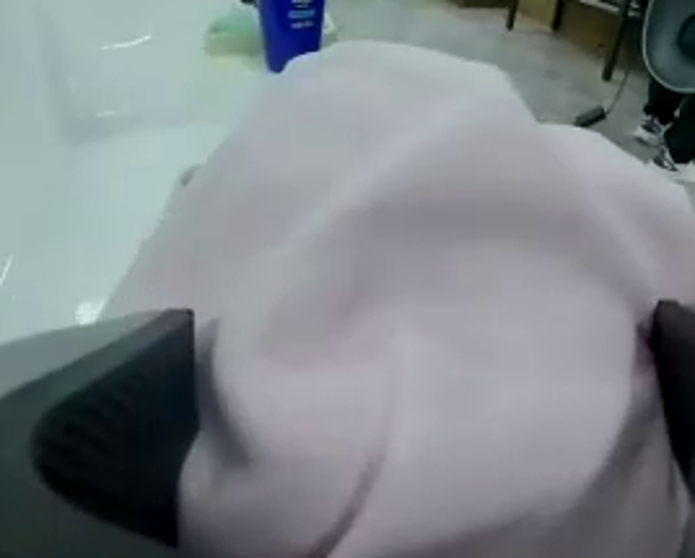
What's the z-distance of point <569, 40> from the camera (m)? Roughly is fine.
2.03 meters.
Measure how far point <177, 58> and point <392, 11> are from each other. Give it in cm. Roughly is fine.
Approximately 204 centimeters.
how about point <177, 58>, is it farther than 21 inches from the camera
Yes
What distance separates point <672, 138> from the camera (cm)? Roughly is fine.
105 centimeters.
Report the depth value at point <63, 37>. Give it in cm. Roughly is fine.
I'd estimate 92 centimeters.
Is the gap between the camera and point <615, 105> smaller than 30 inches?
No
